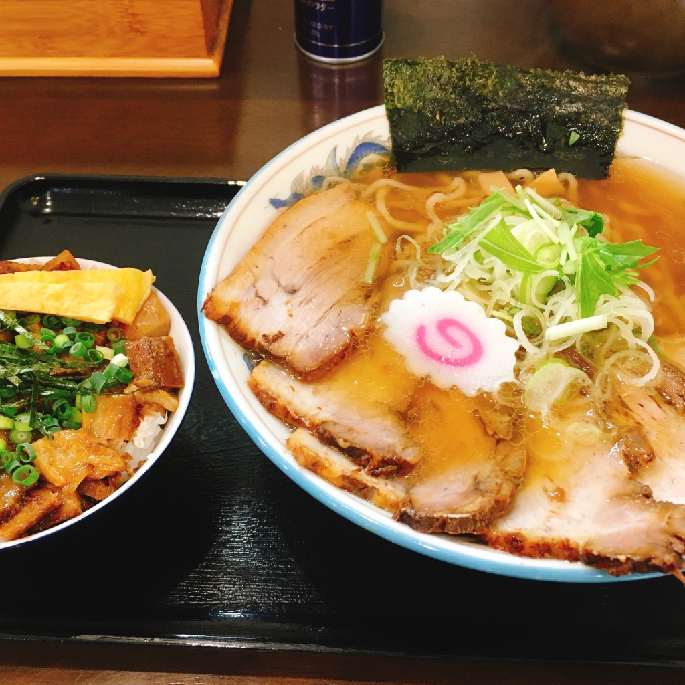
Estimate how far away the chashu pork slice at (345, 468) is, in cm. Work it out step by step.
Edges: (288, 438), (404, 507)
True size ≈ 3.9 cm
Apparent size = √((404 − 288)² + (507 − 438)²) = 135 px
Focal length ≈ 750 px
Distance from the camera = focal length × true size / apparent size = 750 × 3.9 / 135 = 21.7 cm
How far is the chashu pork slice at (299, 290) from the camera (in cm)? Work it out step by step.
Edges: (367, 207), (242, 346)
True size ≈ 6.3 cm
Apparent size = √((367 − 242)² + (346 − 207)²) = 187 px
Distance from the camera = focal length × true size / apparent size = 750 × 6.3 / 187 = 25.3 cm
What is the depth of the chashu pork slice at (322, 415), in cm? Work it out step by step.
Edges: (250, 376), (418, 460)
True size ≈ 5.7 cm
Apparent size = √((418 − 250)² + (460 − 376)²) = 188 px
Distance from the camera = focal length × true size / apparent size = 750 × 5.7 / 188 = 22.7 cm
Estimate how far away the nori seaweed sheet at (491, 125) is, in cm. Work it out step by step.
Edges: (386, 113), (622, 122)
True size ≈ 9.4 cm
Apparent size = √((622 − 386)² + (122 − 113)²) = 236 px
Distance from the camera = focal length × true size / apparent size = 750 × 9.4 / 236 = 29.9 cm
